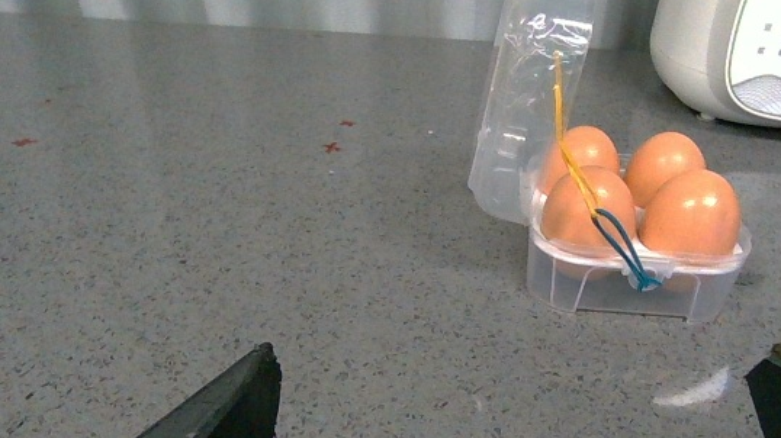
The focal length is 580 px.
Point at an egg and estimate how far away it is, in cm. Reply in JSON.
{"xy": [694, 212], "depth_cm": 24.9}
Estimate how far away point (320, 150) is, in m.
0.41
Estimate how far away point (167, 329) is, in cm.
24.7
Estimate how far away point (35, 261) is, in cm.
28.4
